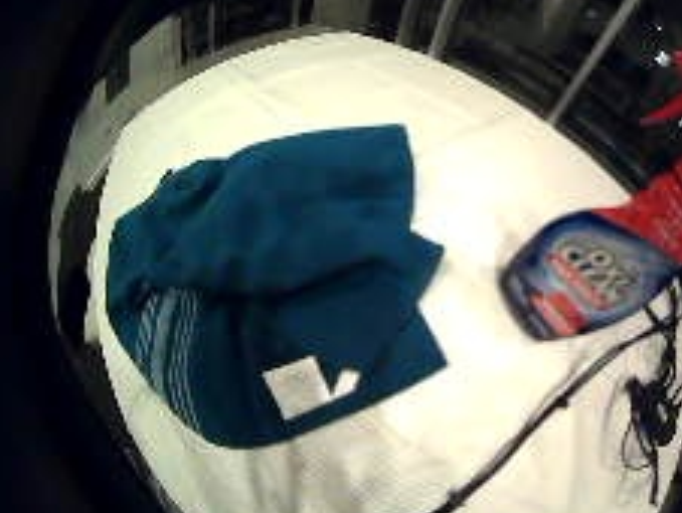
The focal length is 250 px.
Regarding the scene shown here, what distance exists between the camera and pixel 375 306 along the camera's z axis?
195 millimetres

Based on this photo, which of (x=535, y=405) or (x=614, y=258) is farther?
(x=535, y=405)

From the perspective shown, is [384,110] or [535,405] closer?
[535,405]

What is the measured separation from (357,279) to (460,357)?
0.108 metres

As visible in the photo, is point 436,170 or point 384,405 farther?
point 436,170

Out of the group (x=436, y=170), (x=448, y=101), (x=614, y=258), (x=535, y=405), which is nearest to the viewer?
(x=614, y=258)

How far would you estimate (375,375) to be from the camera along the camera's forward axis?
174mm

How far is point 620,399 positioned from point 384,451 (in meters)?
0.269

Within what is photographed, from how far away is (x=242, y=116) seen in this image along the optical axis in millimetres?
345

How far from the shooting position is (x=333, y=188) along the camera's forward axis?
0.239 metres

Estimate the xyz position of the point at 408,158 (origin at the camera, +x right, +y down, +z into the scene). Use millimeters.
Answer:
(69, -107, 247)

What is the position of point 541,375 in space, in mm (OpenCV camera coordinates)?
(169, 117, 154)

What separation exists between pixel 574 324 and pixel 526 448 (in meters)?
0.120

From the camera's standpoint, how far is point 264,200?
8.95 inches

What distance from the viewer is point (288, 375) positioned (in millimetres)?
176

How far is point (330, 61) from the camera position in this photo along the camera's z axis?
0.470 meters

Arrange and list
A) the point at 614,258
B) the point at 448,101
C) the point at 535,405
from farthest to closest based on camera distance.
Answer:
the point at 448,101, the point at 535,405, the point at 614,258

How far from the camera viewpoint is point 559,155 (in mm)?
315

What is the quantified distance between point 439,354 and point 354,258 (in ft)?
0.334

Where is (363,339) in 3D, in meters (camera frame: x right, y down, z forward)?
(0.014, 0.063, 0.184)

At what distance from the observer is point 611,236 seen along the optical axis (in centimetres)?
8.1

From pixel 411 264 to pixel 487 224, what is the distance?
0.114 m

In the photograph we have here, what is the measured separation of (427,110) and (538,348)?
39.1 cm
